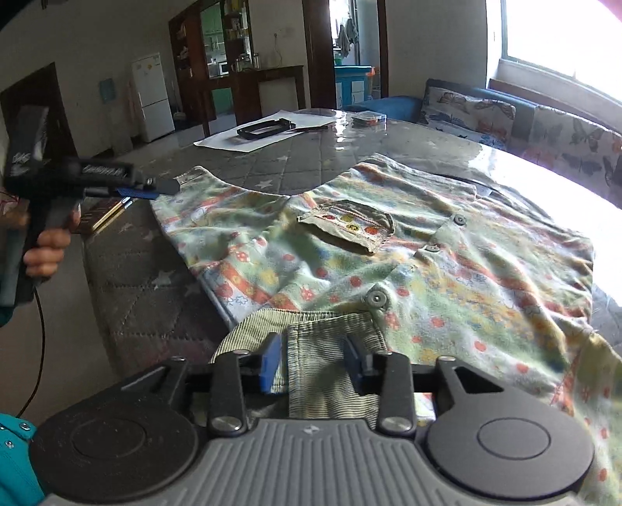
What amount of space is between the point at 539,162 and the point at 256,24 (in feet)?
10.035

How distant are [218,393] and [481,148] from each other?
61.2 centimetres

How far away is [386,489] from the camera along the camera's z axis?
35 mm

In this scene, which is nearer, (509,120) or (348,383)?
(348,383)

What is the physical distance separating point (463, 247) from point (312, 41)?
283.9 centimetres

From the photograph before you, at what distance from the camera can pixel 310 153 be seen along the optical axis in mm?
456

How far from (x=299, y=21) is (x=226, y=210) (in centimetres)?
286.4

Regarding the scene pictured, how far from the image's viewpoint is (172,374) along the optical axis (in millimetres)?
78

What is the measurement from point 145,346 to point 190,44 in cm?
515.5

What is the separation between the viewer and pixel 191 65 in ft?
11.759

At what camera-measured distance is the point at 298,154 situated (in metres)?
0.455

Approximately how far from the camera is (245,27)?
2.632m

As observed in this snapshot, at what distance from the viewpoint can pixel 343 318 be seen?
0.594ft

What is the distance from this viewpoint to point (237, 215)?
11.98 inches

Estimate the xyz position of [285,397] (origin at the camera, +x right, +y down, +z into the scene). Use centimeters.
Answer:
(-1.3, 7.2, 15.1)

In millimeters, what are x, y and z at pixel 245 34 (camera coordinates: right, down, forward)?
(-807, -2936, 2697)

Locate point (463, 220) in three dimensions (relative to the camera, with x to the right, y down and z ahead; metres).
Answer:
(0.164, -0.051, 0.273)

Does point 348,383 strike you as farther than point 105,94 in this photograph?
No

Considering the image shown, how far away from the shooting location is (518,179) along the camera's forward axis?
36.8 centimetres

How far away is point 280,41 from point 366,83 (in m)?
1.368

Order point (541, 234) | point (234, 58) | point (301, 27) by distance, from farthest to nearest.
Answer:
point (234, 58)
point (301, 27)
point (541, 234)

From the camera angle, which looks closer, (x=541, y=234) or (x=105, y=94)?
(x=541, y=234)

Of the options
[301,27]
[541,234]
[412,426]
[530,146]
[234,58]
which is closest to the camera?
[412,426]
